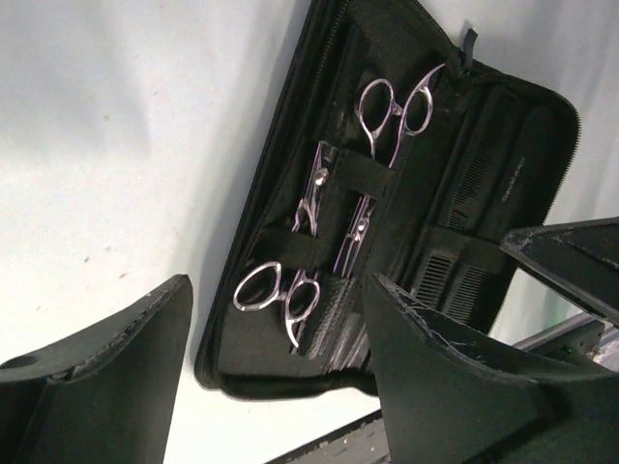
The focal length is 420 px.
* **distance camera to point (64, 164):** 6.0 in
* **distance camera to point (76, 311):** 6.8 in
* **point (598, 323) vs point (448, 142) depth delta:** 9.9 in
